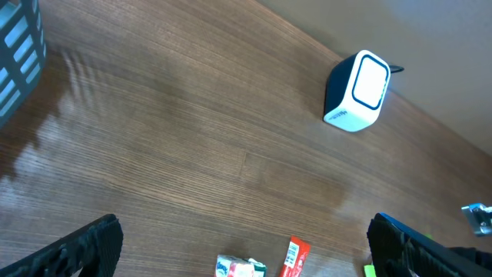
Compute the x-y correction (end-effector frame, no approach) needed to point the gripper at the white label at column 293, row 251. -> 7.0 centimetres right, 23.9 centimetres down
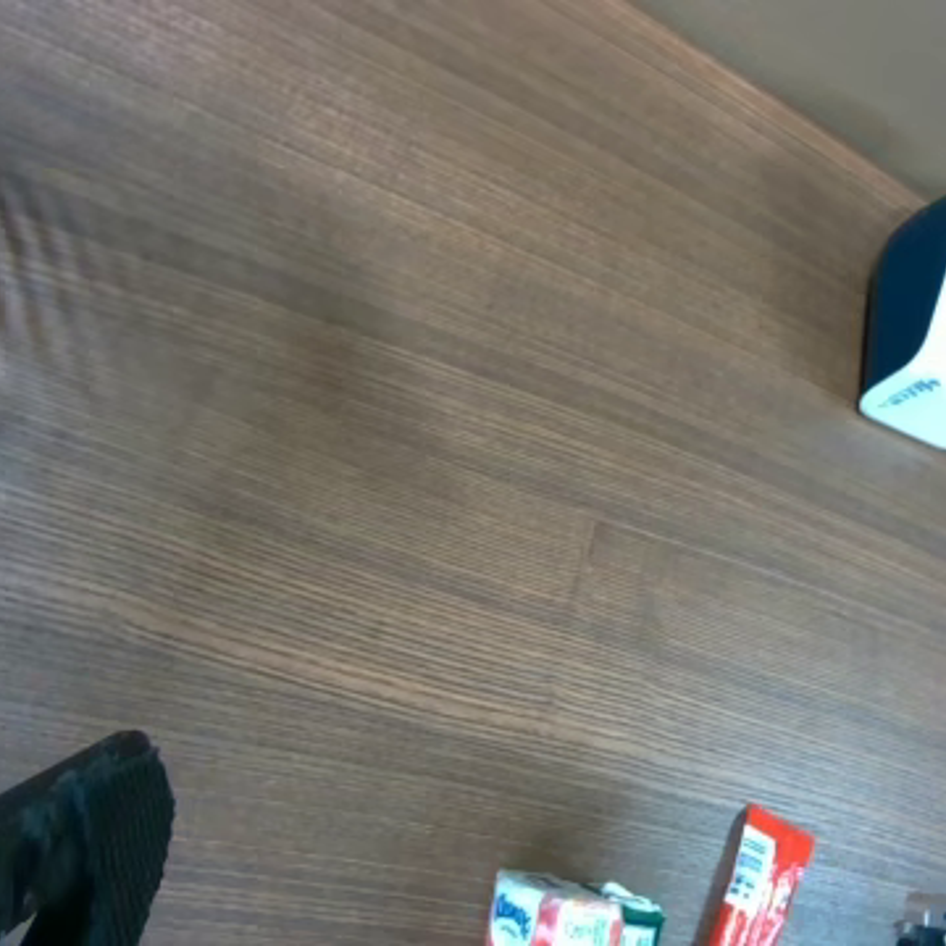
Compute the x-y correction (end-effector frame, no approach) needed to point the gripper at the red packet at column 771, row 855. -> 7.7 centimetres right, 24.0 centimetres down
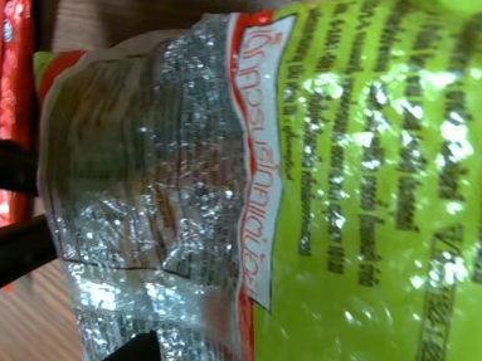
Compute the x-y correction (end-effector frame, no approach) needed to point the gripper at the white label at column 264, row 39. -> 0.2 centimetres left, 6.7 centimetres up
